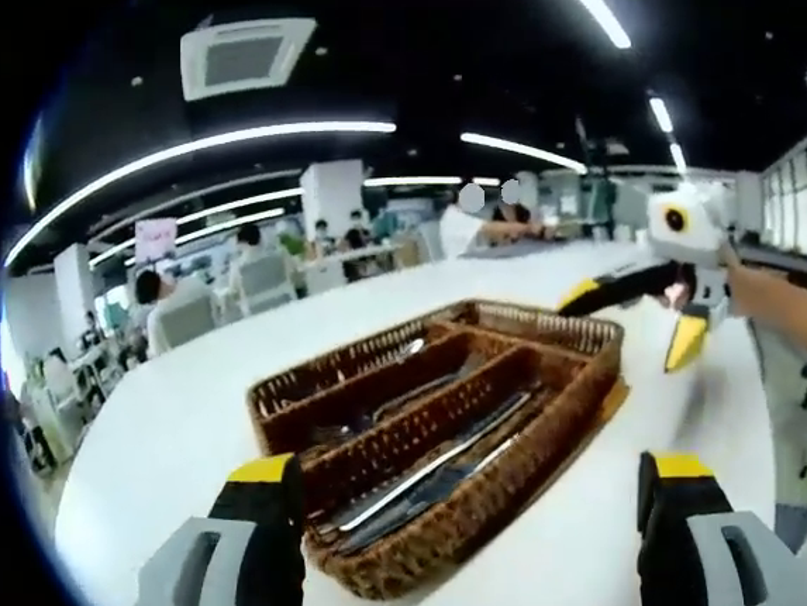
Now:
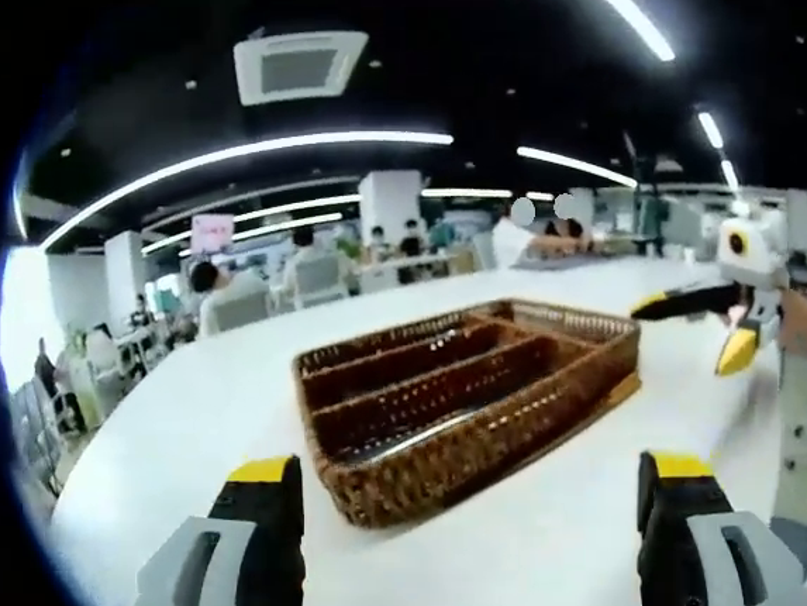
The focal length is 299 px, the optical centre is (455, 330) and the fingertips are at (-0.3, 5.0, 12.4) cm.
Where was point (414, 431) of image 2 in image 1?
[401, 476]
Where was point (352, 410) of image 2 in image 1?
[329, 465]
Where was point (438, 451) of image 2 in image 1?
[447, 516]
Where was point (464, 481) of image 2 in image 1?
[474, 531]
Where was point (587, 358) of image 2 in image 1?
[582, 375]
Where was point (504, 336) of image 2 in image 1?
[476, 345]
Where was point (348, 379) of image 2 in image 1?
[313, 414]
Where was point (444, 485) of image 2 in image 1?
[454, 540]
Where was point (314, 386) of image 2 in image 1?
[276, 431]
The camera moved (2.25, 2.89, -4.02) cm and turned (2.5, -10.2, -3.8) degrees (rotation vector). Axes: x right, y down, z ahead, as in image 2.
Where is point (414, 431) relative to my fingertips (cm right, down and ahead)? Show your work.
Same point in image 1: (401, 476)
Lens distortion: too large to triangulate
Depth by eye ≈ 24.4 cm
Right of the camera ≈ -3.5 cm
Down from the camera ≈ 8.7 cm
Offset = (right, down, depth) - fingertips = (-3.5, 8.7, 24.4) - (-0.3, 5.0, 12.4) = (-3.2, 3.7, 12.0) cm
Is that point where the fingertips would close? no
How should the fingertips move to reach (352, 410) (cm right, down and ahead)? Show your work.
Same point in image 1: (329, 465)
Lens distortion: too large to triangulate
Depth by eye ≈ 21.8 cm
Right of the camera ≈ -8.0 cm
Down from the camera ≈ 6.3 cm
Offset = (right, down, depth) - fingertips = (-8.0, 6.3, 21.8) - (-0.3, 5.0, 12.4) = (-7.7, 1.3, 9.4) cm
Is that point where the fingertips would close? no
